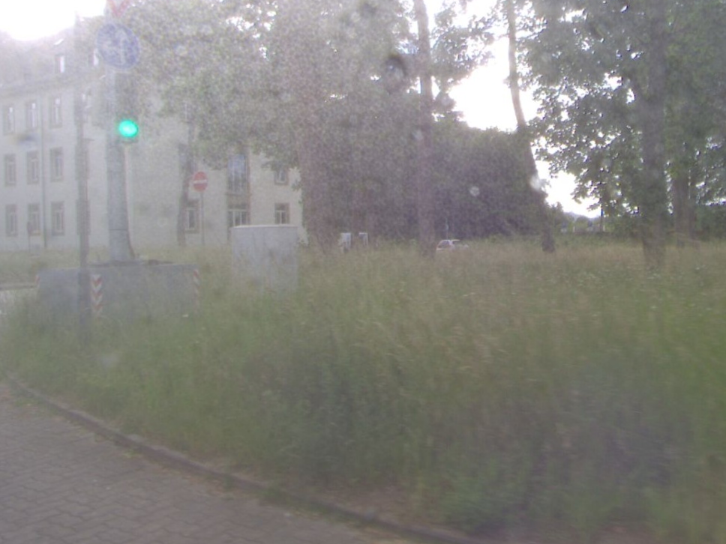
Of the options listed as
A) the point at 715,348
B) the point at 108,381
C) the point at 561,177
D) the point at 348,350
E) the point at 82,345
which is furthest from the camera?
the point at 561,177

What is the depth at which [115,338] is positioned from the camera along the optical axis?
25.9ft

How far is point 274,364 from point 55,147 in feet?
175

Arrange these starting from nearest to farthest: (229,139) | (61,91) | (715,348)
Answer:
(715,348), (229,139), (61,91)

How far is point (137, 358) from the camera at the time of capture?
6.83 m

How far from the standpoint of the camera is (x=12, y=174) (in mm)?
58287

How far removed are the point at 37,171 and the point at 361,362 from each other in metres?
56.1

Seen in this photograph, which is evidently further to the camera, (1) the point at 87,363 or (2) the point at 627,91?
(2) the point at 627,91

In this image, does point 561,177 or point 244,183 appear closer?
point 561,177

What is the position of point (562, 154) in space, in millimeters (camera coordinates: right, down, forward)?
(5474, -3101, 19572)

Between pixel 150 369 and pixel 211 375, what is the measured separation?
48cm

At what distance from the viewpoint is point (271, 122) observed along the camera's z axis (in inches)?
529

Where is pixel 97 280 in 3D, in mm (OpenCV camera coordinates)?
(-3055, 90, 9280)

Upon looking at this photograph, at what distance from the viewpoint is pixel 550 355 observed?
15.4ft

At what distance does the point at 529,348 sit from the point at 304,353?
146 cm

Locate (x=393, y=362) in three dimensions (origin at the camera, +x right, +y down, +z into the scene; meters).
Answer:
(0.22, 0.59, 5.00)

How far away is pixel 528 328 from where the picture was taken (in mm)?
4346

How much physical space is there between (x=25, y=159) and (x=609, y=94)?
156 feet

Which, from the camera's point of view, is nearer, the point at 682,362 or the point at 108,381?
the point at 682,362

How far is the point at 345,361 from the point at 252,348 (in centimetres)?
108

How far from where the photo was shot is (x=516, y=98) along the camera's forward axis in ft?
111

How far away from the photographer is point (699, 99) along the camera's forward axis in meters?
17.7

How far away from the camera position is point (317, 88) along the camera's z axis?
53.4 ft
